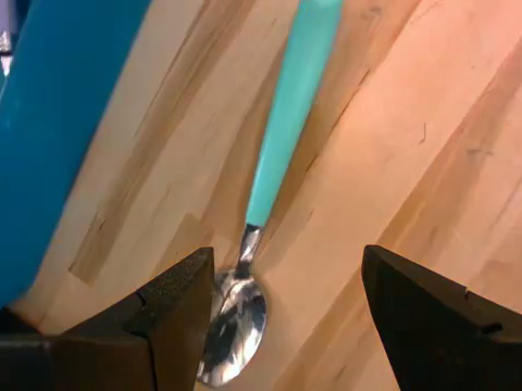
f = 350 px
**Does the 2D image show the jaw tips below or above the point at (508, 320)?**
The jaw tips appear above the point at (508, 320) in the 2D image.

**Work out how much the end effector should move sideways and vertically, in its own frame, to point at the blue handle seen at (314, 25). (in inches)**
Aligning the claw with the blue handle seen at (314, 25) in the end effector's frame takes 0.6 inches right and 2.9 inches up.

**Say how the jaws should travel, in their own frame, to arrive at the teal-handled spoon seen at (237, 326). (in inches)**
It's 0.8 inches left, 2.5 inches down and 1.7 inches forward.

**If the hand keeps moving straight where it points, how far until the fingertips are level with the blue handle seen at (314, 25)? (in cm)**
6.8 centimeters from the fingertips.

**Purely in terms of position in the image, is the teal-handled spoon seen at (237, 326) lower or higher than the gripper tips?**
In the image, the teal-handled spoon seen at (237, 326) appears lower than the gripper tips.

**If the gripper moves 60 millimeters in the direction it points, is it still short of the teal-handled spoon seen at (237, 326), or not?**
no

